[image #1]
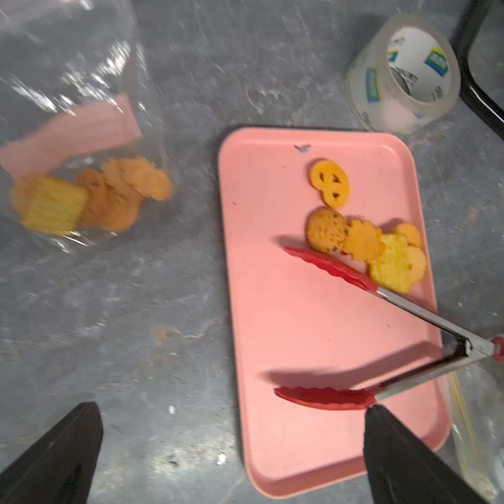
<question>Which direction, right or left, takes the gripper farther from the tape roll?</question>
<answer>Left</answer>
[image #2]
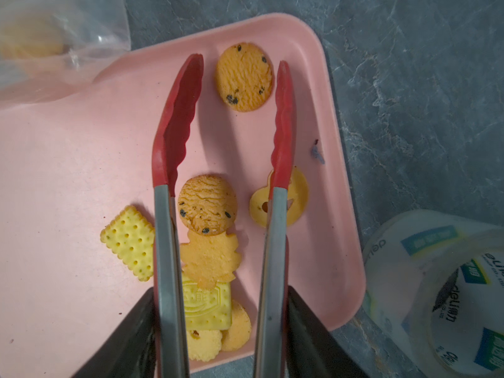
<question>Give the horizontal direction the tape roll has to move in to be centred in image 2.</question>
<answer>Left</answer>
